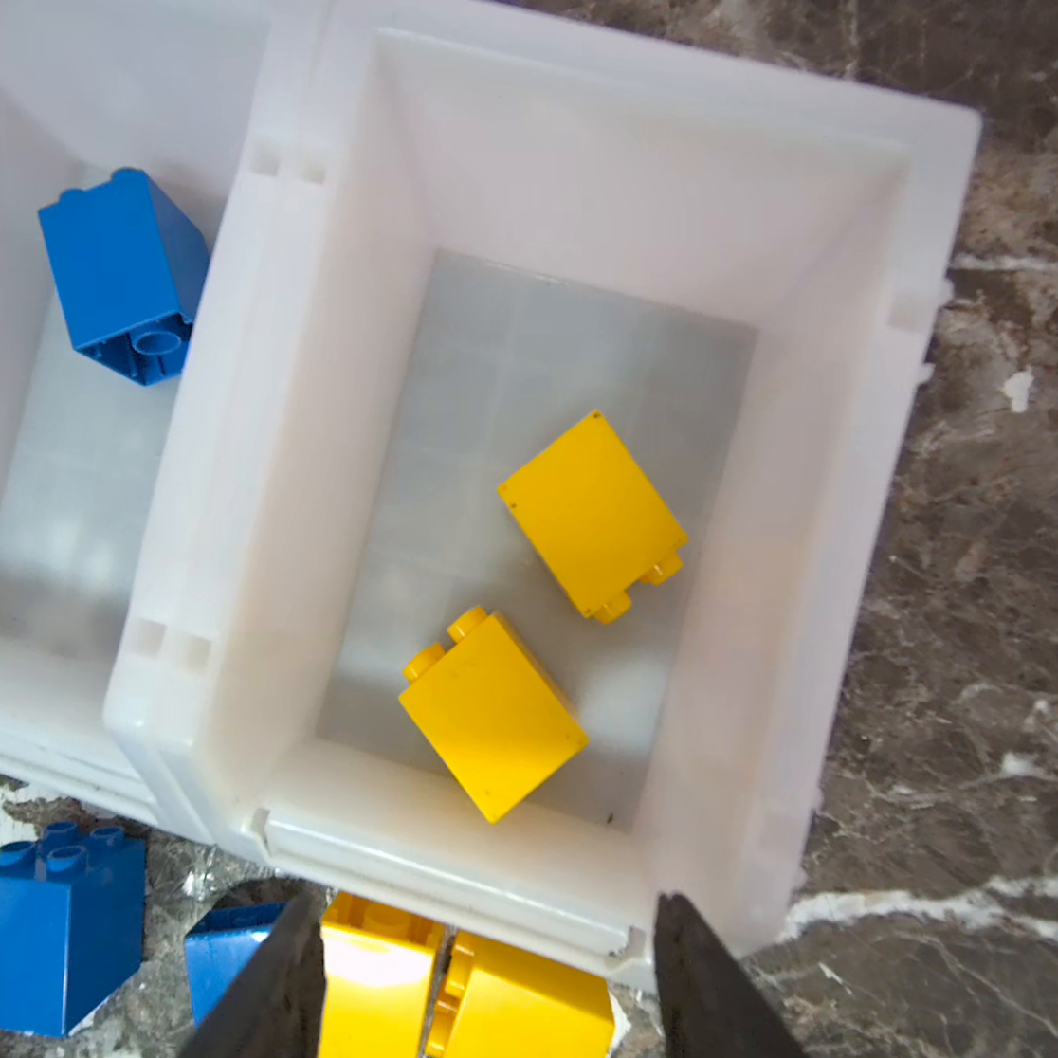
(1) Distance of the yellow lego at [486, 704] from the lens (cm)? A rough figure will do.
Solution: Somewhere near 16 centimeters.
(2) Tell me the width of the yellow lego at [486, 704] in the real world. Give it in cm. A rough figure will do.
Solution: 3 centimeters
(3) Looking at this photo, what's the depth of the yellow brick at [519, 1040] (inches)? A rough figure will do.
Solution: 6 inches or so.
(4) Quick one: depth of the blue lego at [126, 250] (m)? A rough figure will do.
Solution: Somewhere near 0.17 meters.
